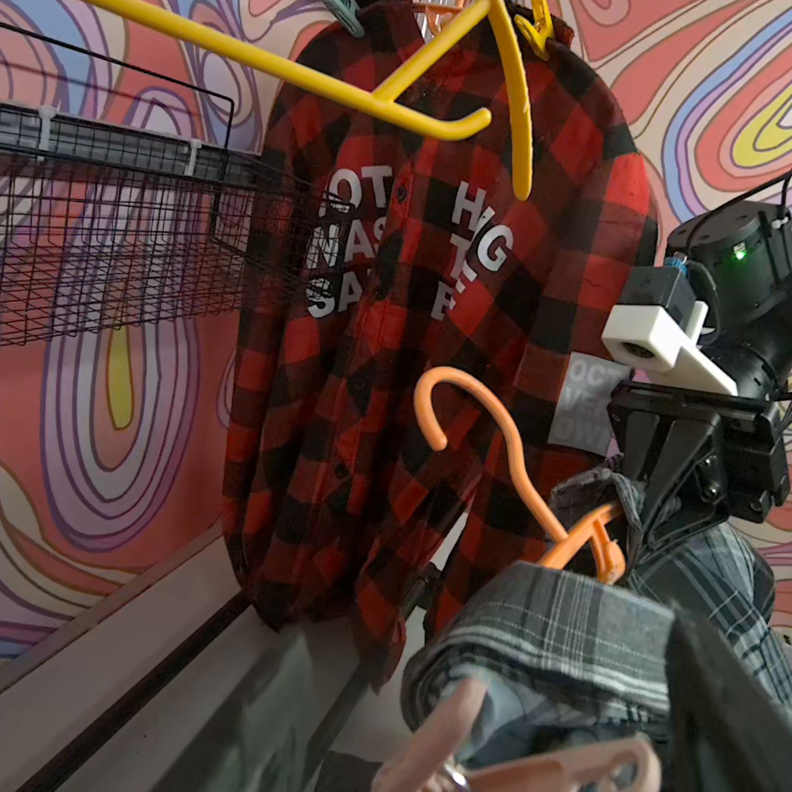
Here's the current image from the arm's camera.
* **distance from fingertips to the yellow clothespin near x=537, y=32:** 42 cm.
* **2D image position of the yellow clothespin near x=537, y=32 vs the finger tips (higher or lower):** Higher.
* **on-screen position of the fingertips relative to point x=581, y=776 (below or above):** Above.
